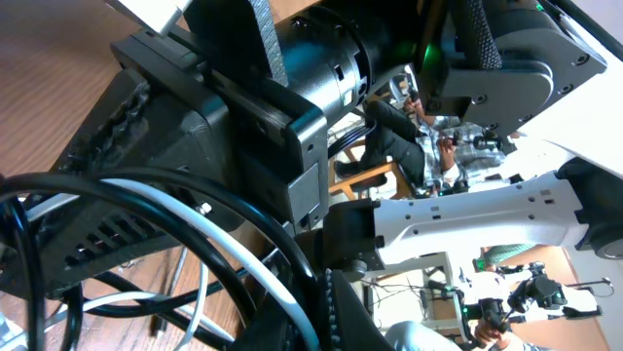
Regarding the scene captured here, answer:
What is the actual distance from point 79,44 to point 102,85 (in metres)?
0.04

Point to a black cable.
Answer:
(142, 307)

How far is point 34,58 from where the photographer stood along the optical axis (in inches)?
10.68

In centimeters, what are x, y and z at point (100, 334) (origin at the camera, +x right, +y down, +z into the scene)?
(-17.0, 12.7, 25.0)

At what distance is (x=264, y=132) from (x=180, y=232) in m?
0.04

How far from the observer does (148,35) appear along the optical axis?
133 mm

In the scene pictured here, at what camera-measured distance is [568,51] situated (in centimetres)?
14.9

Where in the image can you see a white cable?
(225, 234)

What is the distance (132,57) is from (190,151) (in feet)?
0.17

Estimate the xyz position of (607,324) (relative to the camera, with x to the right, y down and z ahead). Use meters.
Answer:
(2.694, 1.356, 2.878)

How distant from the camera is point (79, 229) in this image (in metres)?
0.10

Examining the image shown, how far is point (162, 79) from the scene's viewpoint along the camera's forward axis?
11.0 centimetres

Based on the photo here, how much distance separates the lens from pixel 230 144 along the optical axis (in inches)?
4.43

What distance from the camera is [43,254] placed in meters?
0.10

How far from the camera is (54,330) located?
0.23 m

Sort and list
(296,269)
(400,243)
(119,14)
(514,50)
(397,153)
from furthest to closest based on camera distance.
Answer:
(397,153)
(119,14)
(400,243)
(514,50)
(296,269)

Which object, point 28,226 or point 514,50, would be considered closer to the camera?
point 28,226

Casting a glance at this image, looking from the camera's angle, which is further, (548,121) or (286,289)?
(548,121)

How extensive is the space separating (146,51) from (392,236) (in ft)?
0.94
